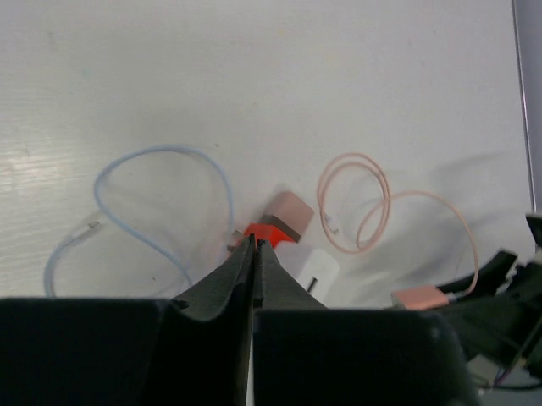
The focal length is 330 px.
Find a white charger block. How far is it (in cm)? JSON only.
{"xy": [315, 270], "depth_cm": 25.2}
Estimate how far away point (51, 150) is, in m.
0.271
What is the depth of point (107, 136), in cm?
29.0
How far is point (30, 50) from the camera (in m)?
0.264
